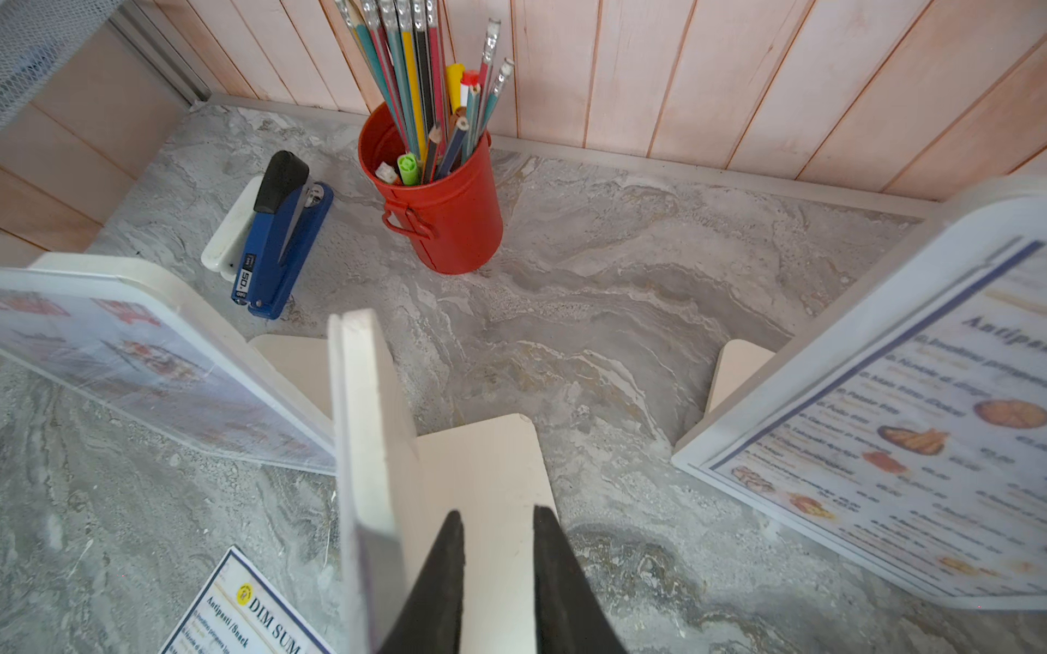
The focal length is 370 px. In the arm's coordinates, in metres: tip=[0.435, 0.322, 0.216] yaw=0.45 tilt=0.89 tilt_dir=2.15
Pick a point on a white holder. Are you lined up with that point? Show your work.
White holder: pixel (170, 290)
Going straight down, the gripper lands at: (544, 509)
Error right in the picture ≈ -0.124 m
Error up in the picture ≈ 0.071 m
Picture right, in the arm's axes = (cos(yaw), sin(yaw)) = (cos(0.45), sin(0.45)) = (0.900, 0.435)
Picture up, in the arm's axes = (-sin(yaw), cos(yaw)) = (-0.435, 0.900)
Move = error right * picture right + error up * picture up = -0.124 * (0.900, 0.435) + 0.071 * (-0.435, 0.900) = (-0.142, 0.010) m
Target = tip + move = (0.435, 0.322) + (-0.142, 0.010) = (0.293, 0.332) m
Distance to move = sqrt((-0.142)^2 + 0.010^2) = 0.142 m
Lined up (within 0.02 m)? 0.142 >= 0.02, so no
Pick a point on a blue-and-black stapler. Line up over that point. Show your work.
Blue-and-black stapler: pixel (279, 243)
Going straight down, the gripper lands at: (544, 509)
Error right in the picture ≈ -0.249 m
Error up in the picture ≈ 0.218 m
Picture right, in the arm's axes = (cos(yaw), sin(yaw)) = (cos(0.45), sin(0.45)) = (0.900, 0.435)
Picture up, in the arm's axes = (-sin(yaw), cos(yaw)) = (-0.435, 0.900)
Move = error right * picture right + error up * picture up = -0.249 * (0.900, 0.435) + 0.218 * (-0.435, 0.900) = (-0.319, 0.088) m
Target = tip + move = (0.435, 0.322) + (-0.319, 0.088) = (0.116, 0.410) m
Distance to move = sqrt((-0.319)^2 + 0.088^2) = 0.331 m
Lined up before the move (within 0.02 m)? 0.331 >= 0.02, so no
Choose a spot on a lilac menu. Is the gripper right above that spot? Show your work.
Lilac menu: pixel (129, 366)
Going straight down, the gripper lands at: (544, 509)
Error right in the picture ≈ -0.197 m
Error up in the picture ≈ 0.062 m
Picture right, in the arm's axes = (cos(yaw), sin(yaw)) = (cos(0.45), sin(0.45)) = (0.900, 0.435)
Picture up, in the arm's axes = (-sin(yaw), cos(yaw)) = (-0.435, 0.900)
Move = error right * picture right + error up * picture up = -0.197 * (0.900, 0.435) + 0.062 * (-0.435, 0.900) = (-0.204, -0.030) m
Target = tip + move = (0.435, 0.322) + (-0.204, -0.030) = (0.231, 0.292) m
Distance to move = sqrt((-0.204)^2 + (-0.030)^2) = 0.206 m
Lined up (within 0.02 m)? 0.206 >= 0.02, so no
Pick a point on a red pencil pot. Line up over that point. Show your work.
Red pencil pot: pixel (448, 222)
Going straight down, the gripper lands at: (544, 509)
Error right in the picture ≈ -0.063 m
Error up in the picture ≈ 0.189 m
Picture right, in the arm's axes = (cos(yaw), sin(yaw)) = (cos(0.45), sin(0.45)) = (0.900, 0.435)
Picture up, in the arm's axes = (-sin(yaw), cos(yaw)) = (-0.435, 0.900)
Move = error right * picture right + error up * picture up = -0.063 * (0.900, 0.435) + 0.189 * (-0.435, 0.900) = (-0.139, 0.143) m
Target = tip + move = (0.435, 0.322) + (-0.139, 0.143) = (0.296, 0.465) m
Distance to move = sqrt((-0.139)^2 + 0.143^2) = 0.199 m
Lined up before the move (within 0.02 m)? 0.199 >= 0.02, so no
